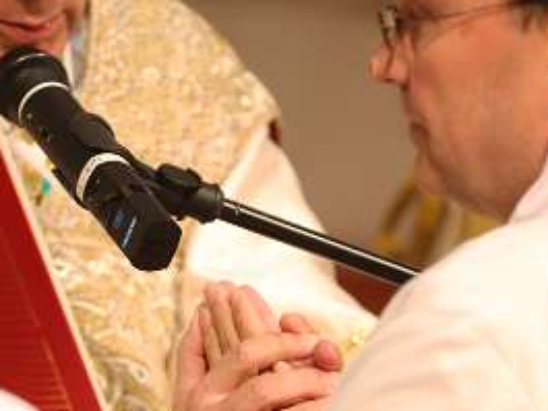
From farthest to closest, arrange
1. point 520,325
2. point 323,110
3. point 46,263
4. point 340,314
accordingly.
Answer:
point 323,110
point 340,314
point 46,263
point 520,325

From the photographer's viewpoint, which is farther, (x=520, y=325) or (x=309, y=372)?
(x=309, y=372)

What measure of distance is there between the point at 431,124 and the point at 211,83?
190 cm

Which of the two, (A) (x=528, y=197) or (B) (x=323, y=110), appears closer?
(A) (x=528, y=197)

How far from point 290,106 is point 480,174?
1277 centimetres

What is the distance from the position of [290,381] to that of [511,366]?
1.25 metres

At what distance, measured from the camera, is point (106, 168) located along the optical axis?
559 centimetres

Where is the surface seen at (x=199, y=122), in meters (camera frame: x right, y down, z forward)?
(-0.11, -0.12, 7.80)

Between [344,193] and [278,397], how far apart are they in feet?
34.8

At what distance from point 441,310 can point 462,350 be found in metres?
0.07

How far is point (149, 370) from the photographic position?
24.2 feet

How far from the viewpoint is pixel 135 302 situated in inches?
294

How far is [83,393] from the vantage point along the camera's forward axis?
20.7 ft

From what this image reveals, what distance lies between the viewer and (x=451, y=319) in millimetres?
5117

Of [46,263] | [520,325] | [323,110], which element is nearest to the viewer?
[520,325]

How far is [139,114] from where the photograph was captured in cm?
771

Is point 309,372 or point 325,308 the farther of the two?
point 325,308

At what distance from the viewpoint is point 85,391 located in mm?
6317

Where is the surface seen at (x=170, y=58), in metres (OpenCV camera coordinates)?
(-0.15, -0.22, 7.86)

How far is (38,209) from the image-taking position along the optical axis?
24.8ft

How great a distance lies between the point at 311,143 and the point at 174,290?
34.0ft

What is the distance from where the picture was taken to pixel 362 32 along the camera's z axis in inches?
824

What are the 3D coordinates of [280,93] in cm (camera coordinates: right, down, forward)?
(2, -40, 1903)
